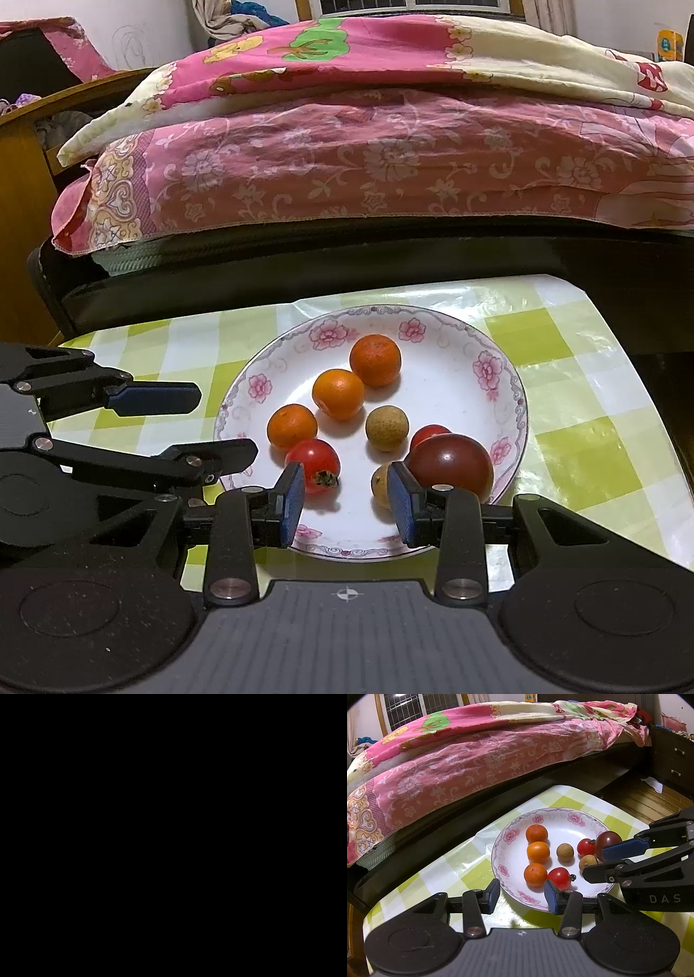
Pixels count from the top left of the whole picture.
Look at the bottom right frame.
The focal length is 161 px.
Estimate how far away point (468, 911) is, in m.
0.078
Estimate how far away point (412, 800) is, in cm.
21.2
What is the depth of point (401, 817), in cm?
21.3
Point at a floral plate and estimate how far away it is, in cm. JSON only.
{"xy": [585, 817], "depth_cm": 25.3}
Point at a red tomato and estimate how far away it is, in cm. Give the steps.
Location: (559, 877)
Endpoints: (551, 870), (570, 885)
Size in the image = sqrt((570 - 551)^2 + (885 - 870)^2) = 24 px
True size ≈ 3.0 cm
Depth = focal length * true size / size in the image = 161 * 3.0 / 24 = 20.1 cm
